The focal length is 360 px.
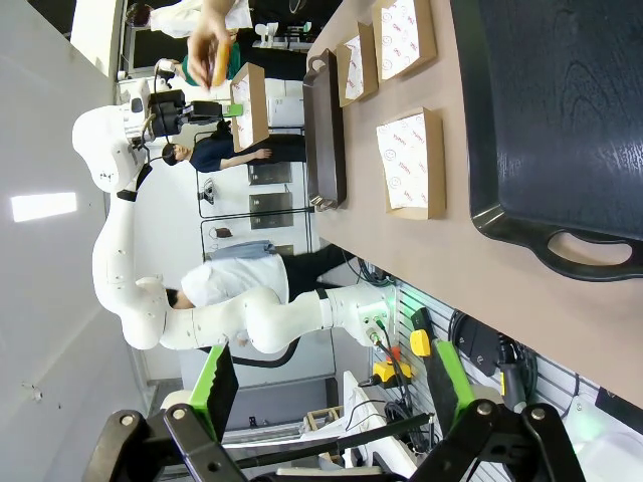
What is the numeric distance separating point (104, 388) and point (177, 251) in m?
1.92

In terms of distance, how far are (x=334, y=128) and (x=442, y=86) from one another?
0.40 m

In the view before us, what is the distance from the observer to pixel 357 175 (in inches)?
29.55

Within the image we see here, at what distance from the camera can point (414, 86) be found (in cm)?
48.4

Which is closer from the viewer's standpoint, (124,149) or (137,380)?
(124,149)

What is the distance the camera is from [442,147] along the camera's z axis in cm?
44.2

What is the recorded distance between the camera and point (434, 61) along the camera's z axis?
42.3 centimetres

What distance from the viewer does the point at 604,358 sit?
0.747 ft

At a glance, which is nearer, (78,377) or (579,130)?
(579,130)

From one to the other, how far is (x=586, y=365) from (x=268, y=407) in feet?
16.86

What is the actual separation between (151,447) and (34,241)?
2.70 m

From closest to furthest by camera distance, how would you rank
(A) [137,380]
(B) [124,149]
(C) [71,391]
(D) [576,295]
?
(D) [576,295] → (B) [124,149] → (C) [71,391] → (A) [137,380]

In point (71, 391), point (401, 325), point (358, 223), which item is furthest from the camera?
point (71, 391)

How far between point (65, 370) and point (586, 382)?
9.702ft

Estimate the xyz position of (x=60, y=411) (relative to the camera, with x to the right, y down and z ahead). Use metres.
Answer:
(-1.830, 1.134, 1.897)

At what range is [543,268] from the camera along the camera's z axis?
301 millimetres

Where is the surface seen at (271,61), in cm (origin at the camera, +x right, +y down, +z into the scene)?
(-38.0, -141.8, 248.6)

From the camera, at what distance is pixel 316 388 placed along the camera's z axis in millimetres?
4932

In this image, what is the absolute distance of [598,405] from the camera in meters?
0.33

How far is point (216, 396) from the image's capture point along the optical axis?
110 mm

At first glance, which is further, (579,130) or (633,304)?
(579,130)

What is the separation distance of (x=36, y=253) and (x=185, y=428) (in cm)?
271.8

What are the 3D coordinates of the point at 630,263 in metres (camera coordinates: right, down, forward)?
(0.210, 0.010, 0.184)
